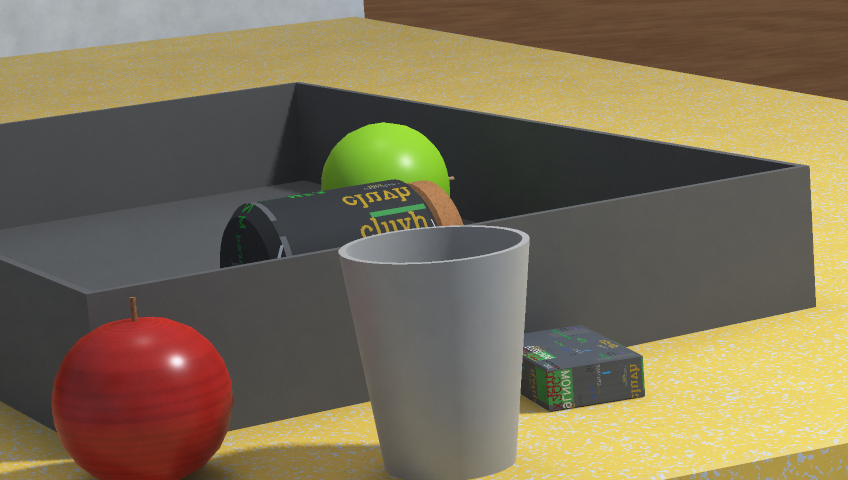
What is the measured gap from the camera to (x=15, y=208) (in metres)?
1.687

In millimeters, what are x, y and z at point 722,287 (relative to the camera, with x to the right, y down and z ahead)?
(152, 24, 1249)

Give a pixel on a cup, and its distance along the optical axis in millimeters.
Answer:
(441, 345), 998 millimeters

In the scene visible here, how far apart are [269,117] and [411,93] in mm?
496

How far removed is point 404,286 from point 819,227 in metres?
0.556

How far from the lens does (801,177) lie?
4.148 ft

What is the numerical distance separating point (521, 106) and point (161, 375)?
1.134 meters

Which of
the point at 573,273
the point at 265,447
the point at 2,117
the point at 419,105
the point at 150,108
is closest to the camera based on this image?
the point at 265,447

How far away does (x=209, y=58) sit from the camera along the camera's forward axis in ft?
8.784

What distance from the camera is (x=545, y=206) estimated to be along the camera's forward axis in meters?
1.497

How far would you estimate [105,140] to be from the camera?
171.3 centimetres

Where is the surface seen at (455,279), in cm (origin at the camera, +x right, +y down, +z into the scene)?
(1.3, 1.6, 99.0)

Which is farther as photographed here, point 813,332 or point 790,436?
point 813,332

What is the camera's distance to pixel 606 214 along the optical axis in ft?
3.965

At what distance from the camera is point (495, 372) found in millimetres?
1010

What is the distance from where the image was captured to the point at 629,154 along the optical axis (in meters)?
1.405

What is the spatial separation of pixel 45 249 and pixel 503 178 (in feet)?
1.004

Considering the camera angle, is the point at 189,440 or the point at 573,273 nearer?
the point at 189,440
